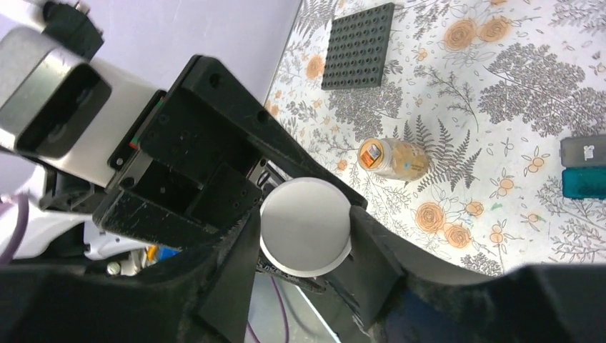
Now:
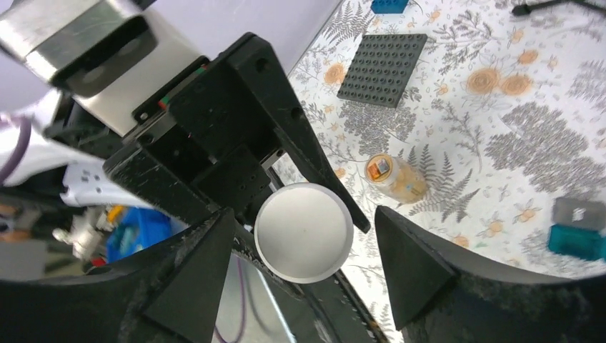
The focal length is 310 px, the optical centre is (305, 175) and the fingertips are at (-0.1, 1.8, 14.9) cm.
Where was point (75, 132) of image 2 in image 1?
[65, 198]
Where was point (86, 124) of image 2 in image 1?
[72, 189]
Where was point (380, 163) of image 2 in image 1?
[371, 150]
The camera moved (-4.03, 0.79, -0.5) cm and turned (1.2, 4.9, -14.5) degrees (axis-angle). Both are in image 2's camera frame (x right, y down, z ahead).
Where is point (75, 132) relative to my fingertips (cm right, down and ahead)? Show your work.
Match in image 1: (65, 198)
Lens distortion: small
Corrected for the turn = (65, 198) rotated by (-1.2, -4.9, 14.5) degrees = (21, 138)
Shift in x = 21 - 75 = -54 px
Pixels from centre = 21 - 305 = -284 px
Depth = (focal length * move right - pixels from centre * move ahead) / shift = (310 * (-4.03) - (-284) * (-0.5)) / (-54) = (-1249.3 - 142) / (-54) = -1391.3 / (-54) = 25.8 cm
Right of the camera ≈ -19.5 cm
Down from the camera ≈ -3.6 cm
From the fingertips = (right, down, depth) - fingertips = (-19.5, -3.6, 25.8) - (-0.1, 1.8, 14.9) = (-19.4, -5.4, 10.9) cm
If I closed now, would that point be between the fingertips? no
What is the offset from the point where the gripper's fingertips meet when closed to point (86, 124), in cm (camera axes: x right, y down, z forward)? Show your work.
Match in image 1: (72, 189)
Lens distortion: small
Corrected for the turn = (72, 189) rotated by (-1.2, -4.9, 14.5) degrees = (31, 130)
Shift in x = 31 - 86 = -55 px
Pixels from centre = 31 - 305 = -274 px
Depth = (focal length * move right - pixels from centre * move ahead) / shift = (310 * (-4.03) - (-274) * (-0.5)) / (-55) = (-1249.3 - 137) / (-55) = -1386.3 / (-55) = 25.2 cm
Right of the camera ≈ -18.0 cm
Down from the camera ≈ -4.2 cm
From the fingertips = (right, down, depth) - fingertips = (-18.0, -4.2, 25.2) - (-0.1, 1.8, 14.9) = (-17.9, -6.0, 10.3) cm
If I closed now, would that point be between the fingertips? no
